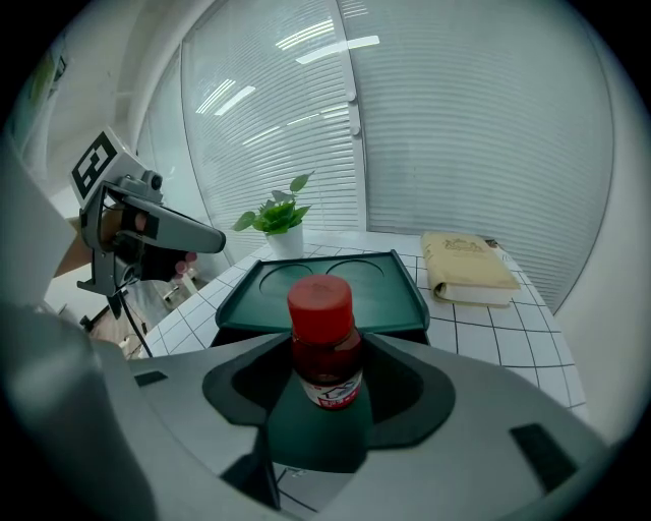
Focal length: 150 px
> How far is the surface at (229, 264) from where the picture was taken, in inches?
~47.2 in
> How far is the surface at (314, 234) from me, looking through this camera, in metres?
~0.569 m
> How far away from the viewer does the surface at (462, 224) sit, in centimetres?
~39.8 cm
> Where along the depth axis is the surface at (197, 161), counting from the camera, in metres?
~0.729 m
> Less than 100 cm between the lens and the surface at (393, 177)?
Yes
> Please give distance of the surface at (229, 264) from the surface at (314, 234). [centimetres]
~102.7 cm
